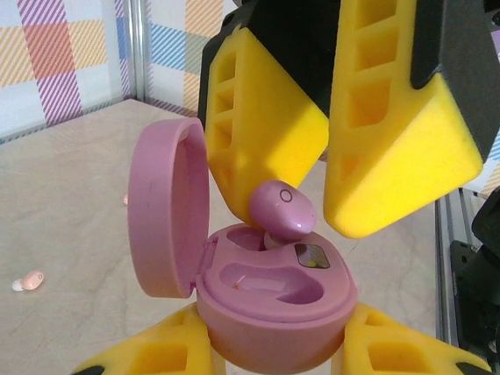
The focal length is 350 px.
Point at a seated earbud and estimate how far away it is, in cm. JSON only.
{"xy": [282, 209], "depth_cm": 9.6}
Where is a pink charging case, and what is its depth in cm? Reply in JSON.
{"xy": [275, 307], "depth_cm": 7.0}
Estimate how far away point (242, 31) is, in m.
0.110
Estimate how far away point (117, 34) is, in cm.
75.8
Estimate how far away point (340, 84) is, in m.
0.082
